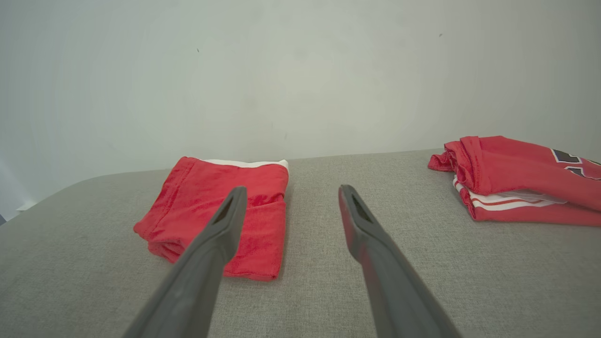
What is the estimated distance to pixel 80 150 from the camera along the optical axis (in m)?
0.74

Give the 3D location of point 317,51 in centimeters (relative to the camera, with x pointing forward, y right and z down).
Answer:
(53.7, 4.0, -31.8)

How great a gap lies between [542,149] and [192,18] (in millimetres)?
733

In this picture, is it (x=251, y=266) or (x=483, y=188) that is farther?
(x=483, y=188)

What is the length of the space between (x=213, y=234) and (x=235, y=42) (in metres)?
0.61

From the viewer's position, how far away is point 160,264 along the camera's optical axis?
0.25m

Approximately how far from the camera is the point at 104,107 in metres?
0.66

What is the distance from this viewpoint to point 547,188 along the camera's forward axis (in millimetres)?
243

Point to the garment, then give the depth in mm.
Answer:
(200,194), 270 mm

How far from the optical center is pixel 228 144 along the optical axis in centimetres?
67.1

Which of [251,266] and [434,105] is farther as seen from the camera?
[434,105]

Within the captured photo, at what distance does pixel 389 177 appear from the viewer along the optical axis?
1.164 ft

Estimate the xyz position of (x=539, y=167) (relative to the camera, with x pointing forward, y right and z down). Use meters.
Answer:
(0.276, 0.300, -0.023)

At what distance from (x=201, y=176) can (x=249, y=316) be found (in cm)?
17.6

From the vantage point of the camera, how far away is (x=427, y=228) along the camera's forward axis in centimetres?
25.1

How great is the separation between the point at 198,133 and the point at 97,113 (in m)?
0.33

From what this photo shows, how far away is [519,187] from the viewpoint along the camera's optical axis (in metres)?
0.25

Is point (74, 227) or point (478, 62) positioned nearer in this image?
point (74, 227)
